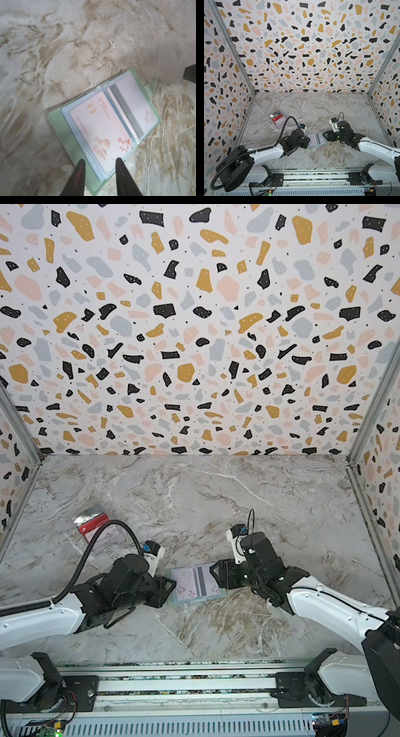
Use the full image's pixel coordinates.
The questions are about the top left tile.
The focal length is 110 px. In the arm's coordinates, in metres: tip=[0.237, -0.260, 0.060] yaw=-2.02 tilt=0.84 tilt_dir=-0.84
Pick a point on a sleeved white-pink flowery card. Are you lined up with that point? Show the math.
Sleeved white-pink flowery card: at (98, 125)
Where the gripper would land if lowered straight down: (83, 158)
Offset right in the picture ≈ 0.014 m
Offset up in the picture ≈ 0.037 m
Picture right, in the arm's axes = (cos(yaw), sin(yaw)) = (cos(-2.02), sin(-2.02)) = (-0.434, -0.901)
Picture up, in the arm's axes = (-sin(yaw), cos(yaw)) = (0.901, -0.434)
Move = offset right × picture right + offset up × picture up = 0.014 × (-0.434, -0.901) + 0.037 × (0.901, -0.434) = (0.027, -0.029) m
New position = tip + move = (0.237, -0.260) + (0.027, -0.029) = (0.264, -0.289) m
Distance to move = √(0.027² + (-0.029)²) = 0.040 m
Lined up (within 0.02 m)? 0.040 ≥ 0.02, so no
